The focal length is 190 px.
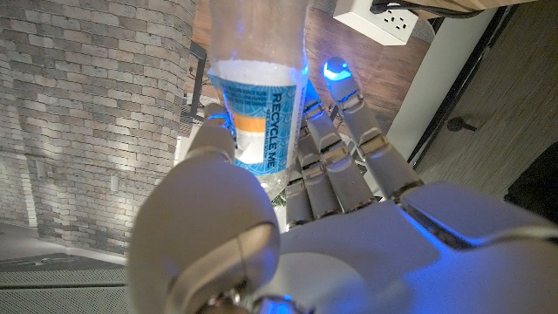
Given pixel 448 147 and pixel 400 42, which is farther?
pixel 448 147

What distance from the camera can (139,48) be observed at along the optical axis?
38.5 cm

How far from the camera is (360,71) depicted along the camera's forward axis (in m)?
0.520

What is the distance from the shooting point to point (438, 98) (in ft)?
4.513

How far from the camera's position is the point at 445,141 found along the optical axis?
1.313 meters

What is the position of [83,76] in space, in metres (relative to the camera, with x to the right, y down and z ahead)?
(-0.386, -0.163, 0.379)

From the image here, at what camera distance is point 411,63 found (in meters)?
0.522

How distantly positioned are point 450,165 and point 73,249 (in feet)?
6.105

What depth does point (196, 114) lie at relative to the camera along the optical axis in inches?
18.50

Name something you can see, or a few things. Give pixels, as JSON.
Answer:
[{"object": "water bottle", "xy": [257, 105]}]

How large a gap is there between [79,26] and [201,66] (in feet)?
0.672

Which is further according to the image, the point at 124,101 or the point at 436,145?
the point at 436,145

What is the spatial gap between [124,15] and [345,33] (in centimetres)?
45.9

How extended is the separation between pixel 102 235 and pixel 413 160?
182.5 cm

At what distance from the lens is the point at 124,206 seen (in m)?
0.524

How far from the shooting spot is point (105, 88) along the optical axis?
398 mm

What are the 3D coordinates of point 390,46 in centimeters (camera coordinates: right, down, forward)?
(28.6, -28.6, 50.1)

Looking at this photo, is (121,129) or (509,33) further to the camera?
(509,33)
